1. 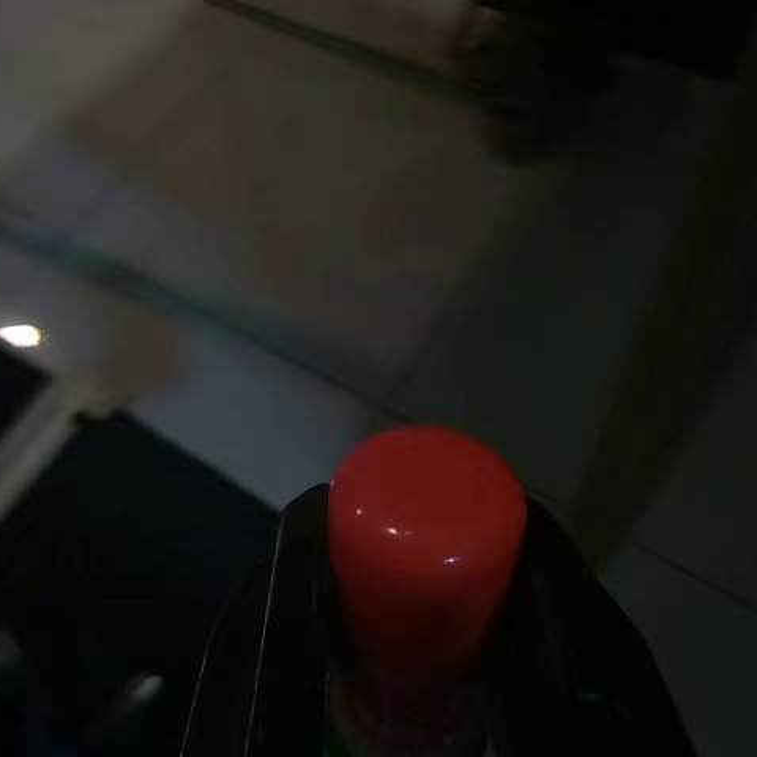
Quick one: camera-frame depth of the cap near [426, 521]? The distance from the camera to the cap near [426, 521] is 6.9 cm.
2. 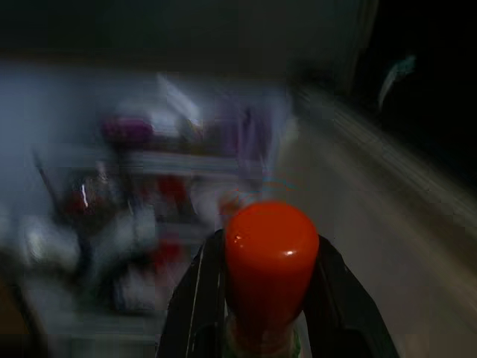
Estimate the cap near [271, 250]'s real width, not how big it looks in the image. The cap near [271, 250] has a width of 2.1 cm.
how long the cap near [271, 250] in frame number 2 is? Taking its longest dimension, the cap near [271, 250] in frame number 2 measures about 3.6 cm.
